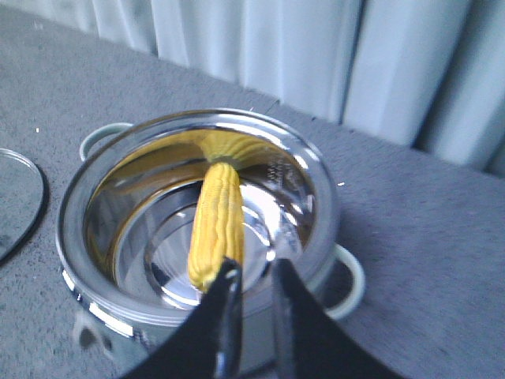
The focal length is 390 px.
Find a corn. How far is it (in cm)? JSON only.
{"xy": [218, 224], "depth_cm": 35.3}
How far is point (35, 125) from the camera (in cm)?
62.0
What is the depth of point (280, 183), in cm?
41.0
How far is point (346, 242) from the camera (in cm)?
46.9
